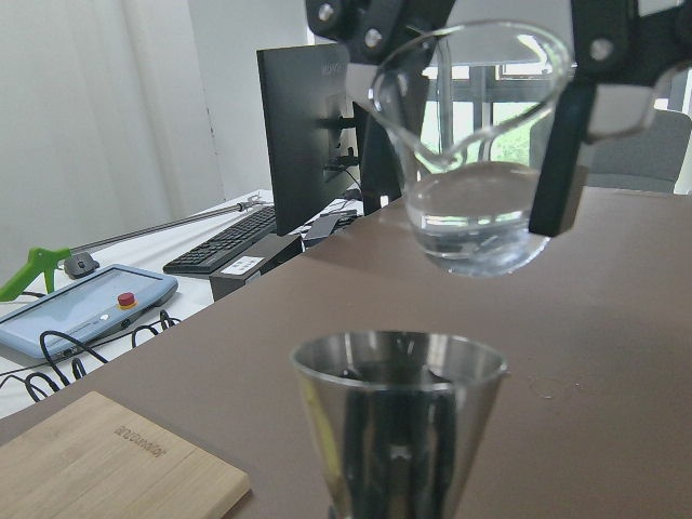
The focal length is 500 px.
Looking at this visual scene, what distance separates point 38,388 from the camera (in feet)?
2.186

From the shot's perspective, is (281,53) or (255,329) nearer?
(255,329)

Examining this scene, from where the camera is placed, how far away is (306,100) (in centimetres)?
93.9

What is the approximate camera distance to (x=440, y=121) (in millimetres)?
125

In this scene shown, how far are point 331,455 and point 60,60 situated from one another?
108.15 inches

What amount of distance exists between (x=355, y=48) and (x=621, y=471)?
0.418 metres

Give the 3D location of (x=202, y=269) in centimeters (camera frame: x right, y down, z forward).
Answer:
(-31.3, 1.6, 109.5)

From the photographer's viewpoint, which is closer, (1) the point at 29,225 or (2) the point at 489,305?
(2) the point at 489,305

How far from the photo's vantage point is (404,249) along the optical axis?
0.892 metres

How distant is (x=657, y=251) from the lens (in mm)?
791

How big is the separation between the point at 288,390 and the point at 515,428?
23.7 cm

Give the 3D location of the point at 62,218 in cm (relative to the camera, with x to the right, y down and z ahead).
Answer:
(-139.3, -21.3, 245.9)

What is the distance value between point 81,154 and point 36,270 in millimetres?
1730

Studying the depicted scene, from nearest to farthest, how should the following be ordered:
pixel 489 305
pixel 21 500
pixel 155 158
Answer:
pixel 21 500 → pixel 489 305 → pixel 155 158

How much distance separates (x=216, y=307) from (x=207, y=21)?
1.844m

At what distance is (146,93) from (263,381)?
2195 mm

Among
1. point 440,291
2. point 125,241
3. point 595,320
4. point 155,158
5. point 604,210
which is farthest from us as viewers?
point 155,158

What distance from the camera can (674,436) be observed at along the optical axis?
1.450 feet

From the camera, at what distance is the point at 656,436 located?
1.460 ft

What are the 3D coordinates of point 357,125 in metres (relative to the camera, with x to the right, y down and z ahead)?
(0.022, -0.288, 1.060)

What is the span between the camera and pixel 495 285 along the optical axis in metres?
0.733

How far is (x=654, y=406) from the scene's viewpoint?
18.86 inches

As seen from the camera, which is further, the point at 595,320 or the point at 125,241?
the point at 125,241
